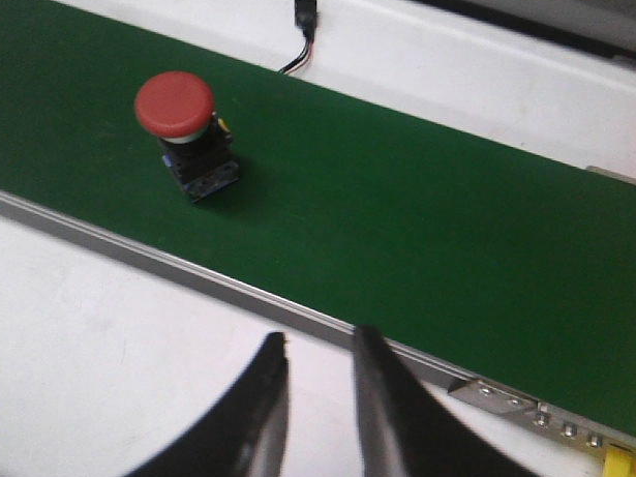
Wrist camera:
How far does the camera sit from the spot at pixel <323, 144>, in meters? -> Close to 0.325 meters.
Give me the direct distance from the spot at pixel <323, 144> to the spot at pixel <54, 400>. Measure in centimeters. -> Around 23.8 centimeters.
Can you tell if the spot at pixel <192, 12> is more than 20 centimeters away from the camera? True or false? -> True
